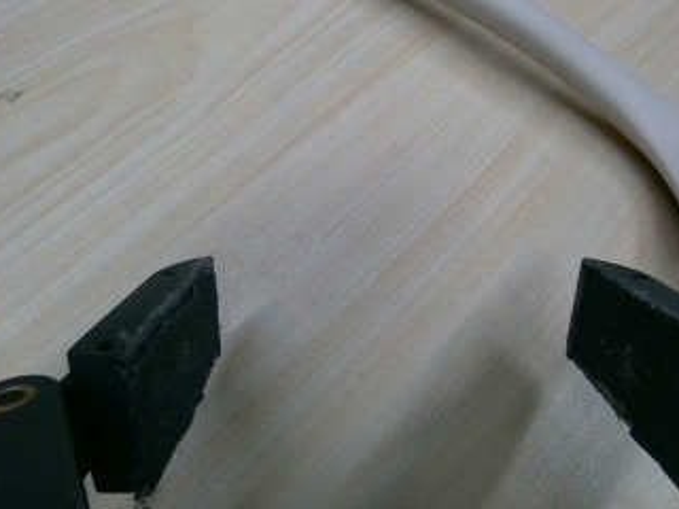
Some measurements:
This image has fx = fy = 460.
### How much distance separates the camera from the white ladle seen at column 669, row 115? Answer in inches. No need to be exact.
6 inches

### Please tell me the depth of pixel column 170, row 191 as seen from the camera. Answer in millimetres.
130 millimetres

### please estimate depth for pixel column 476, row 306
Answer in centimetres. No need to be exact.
12 centimetres

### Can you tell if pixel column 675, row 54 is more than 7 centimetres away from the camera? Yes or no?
yes

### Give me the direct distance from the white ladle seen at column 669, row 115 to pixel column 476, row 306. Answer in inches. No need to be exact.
4 inches

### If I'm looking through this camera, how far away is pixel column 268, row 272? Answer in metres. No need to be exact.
0.12 metres

